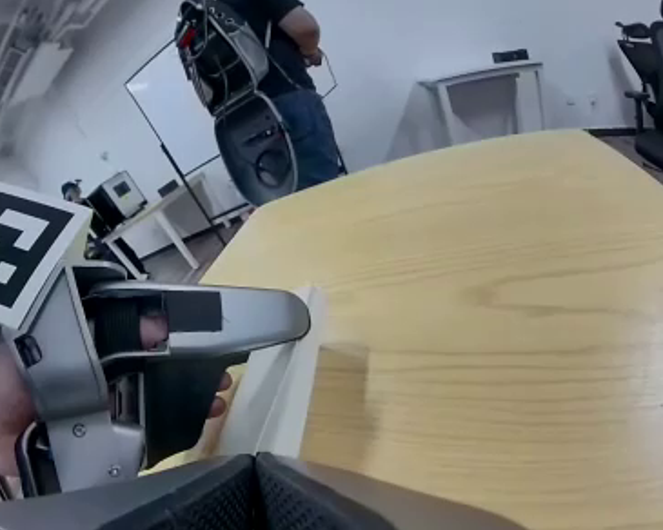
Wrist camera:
Q1. I'd like to know the distance between the surface at (507, 385) and the surface at (180, 418).
A1. roughly 0.195 m

Q2. As seen in the photo, which lies farther from the camera: the surface at (198, 258) or the surface at (180, 418)?
A2. the surface at (198, 258)

Q3. Depth of the surface at (507, 385) from the viewer?
A3. roughly 0.139 m

